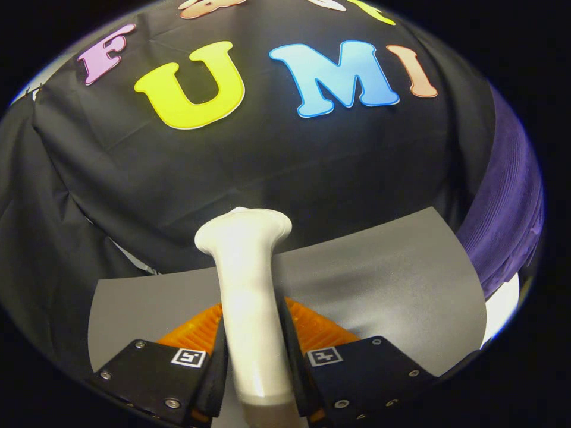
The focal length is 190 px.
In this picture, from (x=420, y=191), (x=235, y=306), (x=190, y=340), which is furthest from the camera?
(x=420, y=191)

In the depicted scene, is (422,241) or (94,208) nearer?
(422,241)

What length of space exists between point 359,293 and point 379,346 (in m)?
0.090

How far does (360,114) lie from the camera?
51.0 cm

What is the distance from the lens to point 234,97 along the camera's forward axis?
446 mm

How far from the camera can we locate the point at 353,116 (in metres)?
0.517

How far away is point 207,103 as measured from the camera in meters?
0.436

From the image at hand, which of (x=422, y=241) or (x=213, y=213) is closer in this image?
(x=422, y=241)

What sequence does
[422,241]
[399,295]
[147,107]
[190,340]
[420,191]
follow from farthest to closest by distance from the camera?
[420,191] → [147,107] → [422,241] → [399,295] → [190,340]

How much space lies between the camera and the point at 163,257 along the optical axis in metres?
0.677

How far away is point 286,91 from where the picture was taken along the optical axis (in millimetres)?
459

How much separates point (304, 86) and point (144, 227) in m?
0.761

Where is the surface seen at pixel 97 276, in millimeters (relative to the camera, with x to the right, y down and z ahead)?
(-673, 261, 423)

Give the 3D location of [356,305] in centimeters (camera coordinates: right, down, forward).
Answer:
(6.6, 9.0, 14.6)

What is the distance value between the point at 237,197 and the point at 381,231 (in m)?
0.534

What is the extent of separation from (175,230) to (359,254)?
0.659 metres

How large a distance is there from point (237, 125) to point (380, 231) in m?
0.501

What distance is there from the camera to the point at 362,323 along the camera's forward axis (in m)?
0.131

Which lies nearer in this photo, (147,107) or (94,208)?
(147,107)

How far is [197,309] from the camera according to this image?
169 millimetres

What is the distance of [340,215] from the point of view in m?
0.777

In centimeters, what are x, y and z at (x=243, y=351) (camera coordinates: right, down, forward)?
(-2.1, 9.1, 8.4)

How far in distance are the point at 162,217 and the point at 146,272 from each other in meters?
0.295
